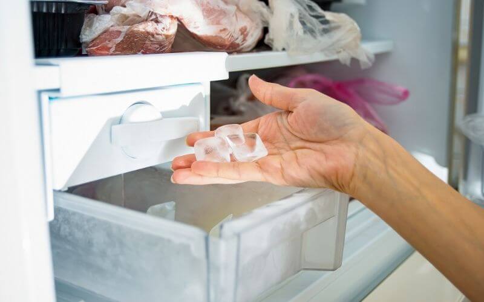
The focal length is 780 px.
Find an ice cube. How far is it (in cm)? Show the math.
Position in the image: (247, 147)
Edges: (227, 142), (267, 151)
Apparent size = √((267 - 227)² + (151 - 142)²) = 41 px
Physical size ≈ 3.1 cm
Distance from the camera = focal length · physical size / apparent size = 780 · 3.1 / 41 = 59.0 cm
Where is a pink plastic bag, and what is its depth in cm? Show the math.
Position in the image: (356, 94)
Edges: (291, 80), (405, 99)
Apparent size = √((405 - 291)² + (99 - 80)²) = 116 px
Physical size ≈ 13.7 cm
Distance from the camera = focal length · physical size / apparent size = 780 · 13.7 / 116 = 92.1 cm
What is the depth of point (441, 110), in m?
0.925
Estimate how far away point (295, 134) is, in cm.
63.3
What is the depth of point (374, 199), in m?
0.587
